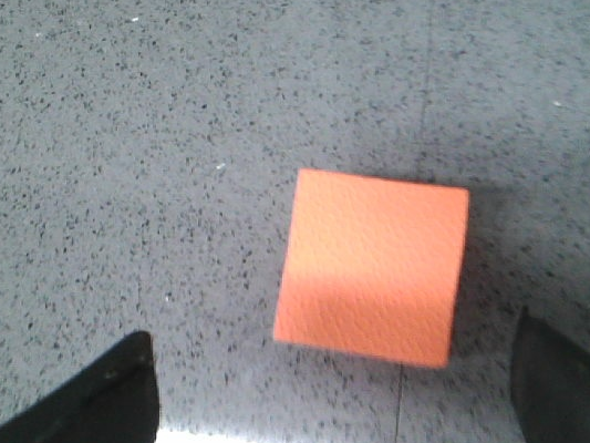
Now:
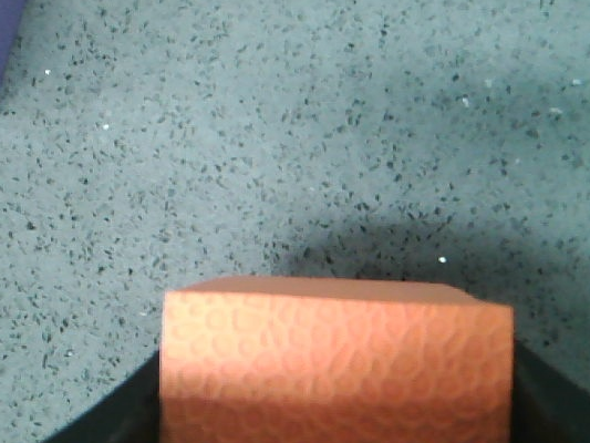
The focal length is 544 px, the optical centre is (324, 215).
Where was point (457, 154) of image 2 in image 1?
[59, 67]
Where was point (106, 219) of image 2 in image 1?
out of view
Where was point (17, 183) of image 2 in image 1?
out of view
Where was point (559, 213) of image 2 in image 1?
[113, 97]
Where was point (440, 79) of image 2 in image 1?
[54, 23]
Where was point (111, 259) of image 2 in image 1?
out of view
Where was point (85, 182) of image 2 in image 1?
out of view
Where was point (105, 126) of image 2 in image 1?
out of view
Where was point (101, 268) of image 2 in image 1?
out of view
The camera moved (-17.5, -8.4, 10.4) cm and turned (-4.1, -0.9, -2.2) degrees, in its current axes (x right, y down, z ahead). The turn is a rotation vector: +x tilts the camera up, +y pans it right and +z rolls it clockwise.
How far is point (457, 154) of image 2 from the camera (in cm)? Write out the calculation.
In image 1: (59, 67)
Lens distortion: small
With the camera's turn undone = (59, 67) rotated by (4.1, 0.9, 2.2) degrees = (70, 15)
Parallax in x = 70 - 457 = -387 px
Pixels from centre = 70 - 324 = -254 px
Depth = (focal length * move right - pixels from centre * move ahead) / parallax = (544 * (-17.5) - (-254) * 10.4) / (-387) = (-9520 - (-2641.6)) / (-387) = -6878.4 / (-387) = 17.8 cm
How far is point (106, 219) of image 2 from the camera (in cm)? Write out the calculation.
In image 1: out of view, so can't triangulate
Depth ~ 19.1 cm
